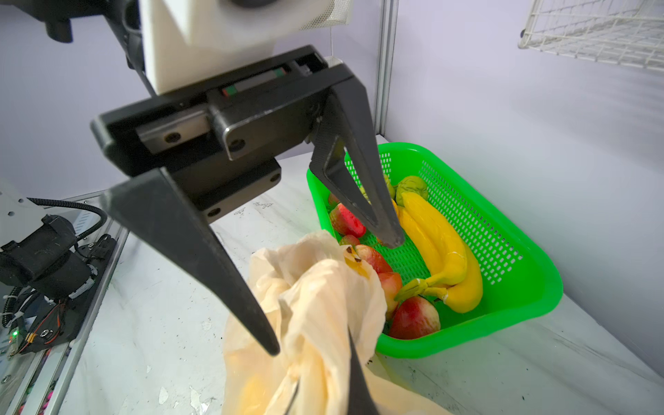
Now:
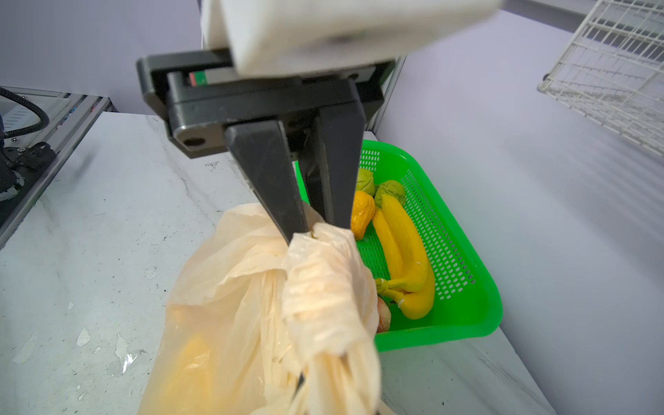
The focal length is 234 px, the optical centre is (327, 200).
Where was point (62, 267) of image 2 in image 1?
[136, 336]
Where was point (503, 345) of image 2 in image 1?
[580, 319]
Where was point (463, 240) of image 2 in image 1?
[498, 216]
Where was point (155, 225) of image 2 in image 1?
hidden
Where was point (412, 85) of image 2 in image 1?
[406, 78]
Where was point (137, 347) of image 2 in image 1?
[207, 396]
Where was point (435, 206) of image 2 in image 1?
[459, 189]
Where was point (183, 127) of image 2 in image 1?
moved
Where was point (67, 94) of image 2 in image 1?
hidden
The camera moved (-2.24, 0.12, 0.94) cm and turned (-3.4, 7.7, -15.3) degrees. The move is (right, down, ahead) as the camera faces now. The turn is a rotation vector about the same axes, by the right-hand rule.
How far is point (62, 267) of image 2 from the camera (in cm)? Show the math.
Match in image 1: (136, 336)
Lens distortion: small, but non-square pixels can throw off triangulation
Depth by eye ≈ 30.7 cm
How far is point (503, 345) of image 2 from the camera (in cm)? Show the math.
Match in image 1: (580, 319)
Lens distortion: small, but non-square pixels can throw off triangulation
Depth by eye ≈ 37.4 cm
